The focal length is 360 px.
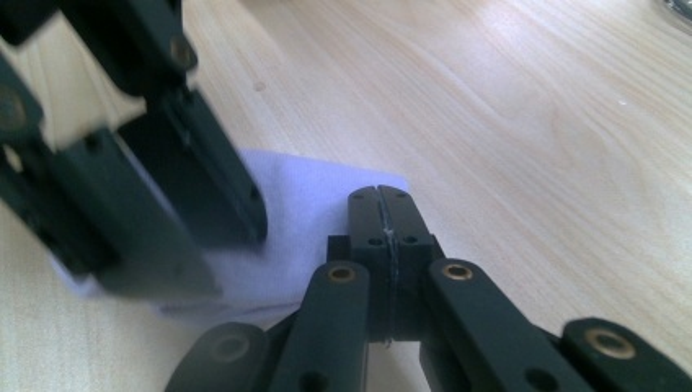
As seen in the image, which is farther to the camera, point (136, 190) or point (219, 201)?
point (219, 201)

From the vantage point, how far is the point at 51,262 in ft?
0.42

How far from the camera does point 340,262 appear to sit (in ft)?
0.23

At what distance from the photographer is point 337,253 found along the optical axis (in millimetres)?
73

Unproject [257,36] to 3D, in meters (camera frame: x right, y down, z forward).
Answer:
(-0.046, -0.084, 0.186)

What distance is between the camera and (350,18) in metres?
0.19

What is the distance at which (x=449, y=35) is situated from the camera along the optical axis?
17.9 centimetres

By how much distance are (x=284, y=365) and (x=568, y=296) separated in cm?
10.4

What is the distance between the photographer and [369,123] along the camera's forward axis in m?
0.15

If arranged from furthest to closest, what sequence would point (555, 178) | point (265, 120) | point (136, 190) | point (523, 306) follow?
point (265, 120) > point (555, 178) > point (523, 306) > point (136, 190)

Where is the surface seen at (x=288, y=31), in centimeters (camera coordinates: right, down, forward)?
(-3.0, -8.6, 18.7)

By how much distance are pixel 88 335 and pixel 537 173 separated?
16.9 centimetres

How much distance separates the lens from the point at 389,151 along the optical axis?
5.72 inches

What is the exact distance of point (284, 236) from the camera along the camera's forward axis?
100 mm

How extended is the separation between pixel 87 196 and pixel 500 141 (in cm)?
13.9

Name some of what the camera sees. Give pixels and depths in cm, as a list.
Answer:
- lavender cloth (310,203): 10.4 cm

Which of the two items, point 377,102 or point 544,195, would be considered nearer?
point 544,195

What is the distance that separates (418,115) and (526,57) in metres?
0.06
